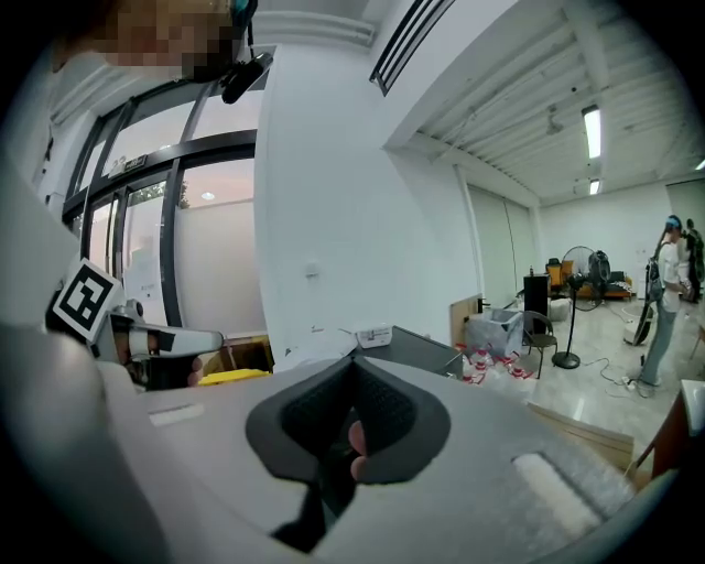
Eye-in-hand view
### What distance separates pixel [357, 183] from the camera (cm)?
around 128.2 cm

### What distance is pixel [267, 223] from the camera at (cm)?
around 104.8 cm

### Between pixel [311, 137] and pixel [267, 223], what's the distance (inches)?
around 34.6 in

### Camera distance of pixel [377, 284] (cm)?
around 130.7 cm

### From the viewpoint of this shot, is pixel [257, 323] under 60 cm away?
no

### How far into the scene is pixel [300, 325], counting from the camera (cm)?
around 111.7 cm

